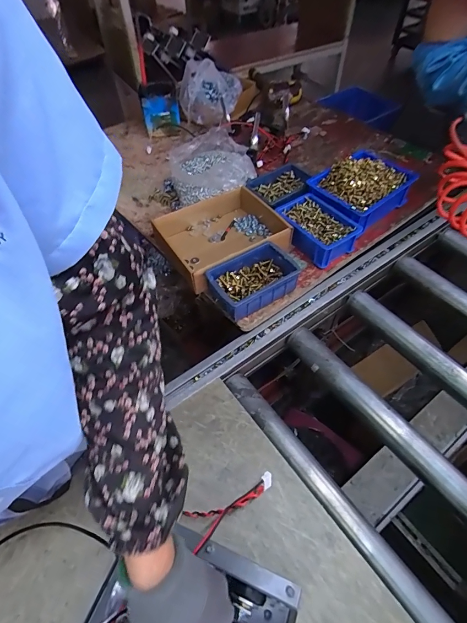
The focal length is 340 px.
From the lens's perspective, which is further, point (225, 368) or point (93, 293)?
point (225, 368)

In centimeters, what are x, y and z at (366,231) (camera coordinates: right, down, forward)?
(27.3, -16.3, 70.6)

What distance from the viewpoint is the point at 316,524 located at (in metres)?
0.430

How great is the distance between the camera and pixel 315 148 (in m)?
0.933

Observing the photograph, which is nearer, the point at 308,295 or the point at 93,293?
the point at 93,293

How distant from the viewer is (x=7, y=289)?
0.168 m

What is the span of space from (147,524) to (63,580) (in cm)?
26.2

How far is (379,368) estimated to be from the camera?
101.3cm

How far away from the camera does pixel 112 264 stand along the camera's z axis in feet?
0.820

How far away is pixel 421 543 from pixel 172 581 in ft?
3.180

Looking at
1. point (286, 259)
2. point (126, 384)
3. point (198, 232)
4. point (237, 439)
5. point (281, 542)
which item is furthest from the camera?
point (198, 232)

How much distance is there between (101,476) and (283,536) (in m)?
0.266

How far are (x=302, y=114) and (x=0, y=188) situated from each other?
3.582ft

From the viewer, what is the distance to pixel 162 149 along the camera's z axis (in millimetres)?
929

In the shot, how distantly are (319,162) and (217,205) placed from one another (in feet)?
1.118

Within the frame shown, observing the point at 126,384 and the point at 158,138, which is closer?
the point at 126,384

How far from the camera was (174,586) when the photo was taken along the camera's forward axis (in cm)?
25.9

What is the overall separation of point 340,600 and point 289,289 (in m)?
0.437

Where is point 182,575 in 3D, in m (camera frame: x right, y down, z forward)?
(-0.040, 0.205, 0.268)

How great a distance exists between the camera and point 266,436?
1.635ft

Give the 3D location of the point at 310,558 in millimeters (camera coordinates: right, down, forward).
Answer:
(92, 293, 408)

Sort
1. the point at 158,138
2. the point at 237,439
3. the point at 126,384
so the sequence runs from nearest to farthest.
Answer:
the point at 126,384
the point at 237,439
the point at 158,138

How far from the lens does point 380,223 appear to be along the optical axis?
0.725m
